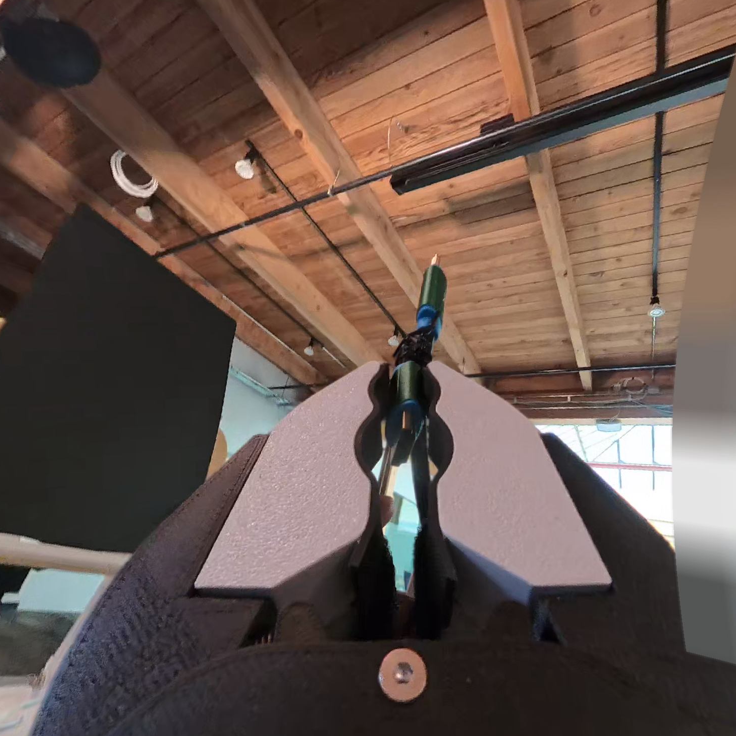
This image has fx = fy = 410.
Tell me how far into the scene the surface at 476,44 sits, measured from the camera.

2.17 metres

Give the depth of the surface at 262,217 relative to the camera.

3.04 metres

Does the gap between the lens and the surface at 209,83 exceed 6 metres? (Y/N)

N

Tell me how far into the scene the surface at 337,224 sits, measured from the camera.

3.54 metres

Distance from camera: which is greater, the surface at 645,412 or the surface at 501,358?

The surface at 501,358

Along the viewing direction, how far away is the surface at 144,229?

4.29 metres

